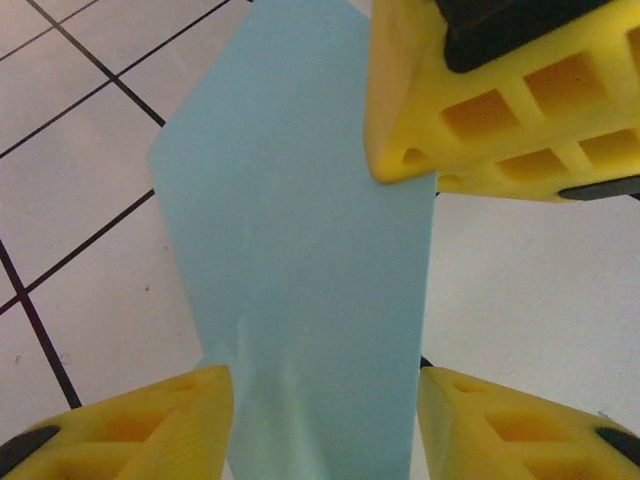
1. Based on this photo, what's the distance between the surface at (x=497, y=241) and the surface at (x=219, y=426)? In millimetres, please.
112
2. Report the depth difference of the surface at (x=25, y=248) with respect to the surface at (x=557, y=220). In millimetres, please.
44
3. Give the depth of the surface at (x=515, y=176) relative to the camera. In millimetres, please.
74
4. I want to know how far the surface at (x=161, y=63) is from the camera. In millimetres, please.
240
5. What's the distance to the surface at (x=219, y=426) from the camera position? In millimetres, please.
84
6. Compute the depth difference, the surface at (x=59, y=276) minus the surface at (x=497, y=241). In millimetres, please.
31
